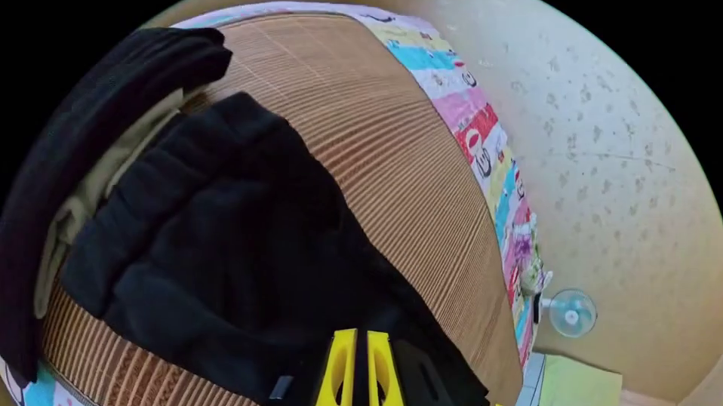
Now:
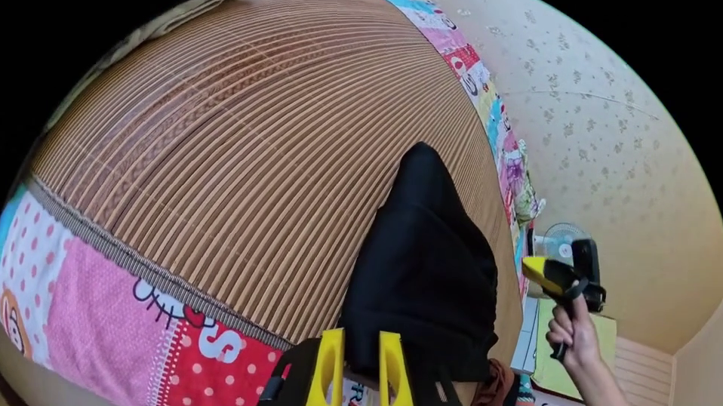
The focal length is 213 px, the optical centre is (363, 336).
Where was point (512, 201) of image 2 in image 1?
[517, 277]
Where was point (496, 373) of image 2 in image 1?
out of view
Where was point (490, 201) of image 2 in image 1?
[489, 298]
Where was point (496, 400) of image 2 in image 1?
out of view
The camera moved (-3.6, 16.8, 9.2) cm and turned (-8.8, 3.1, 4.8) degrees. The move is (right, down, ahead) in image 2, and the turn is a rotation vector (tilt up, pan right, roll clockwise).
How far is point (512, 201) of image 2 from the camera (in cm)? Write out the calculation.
Match in image 1: (517, 277)
Lens distortion: too large to triangulate
Depth by eye ≈ 74.0 cm
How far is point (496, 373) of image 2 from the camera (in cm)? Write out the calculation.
Match in image 1: out of view, so can't triangulate
Depth by eye ≈ 72.9 cm
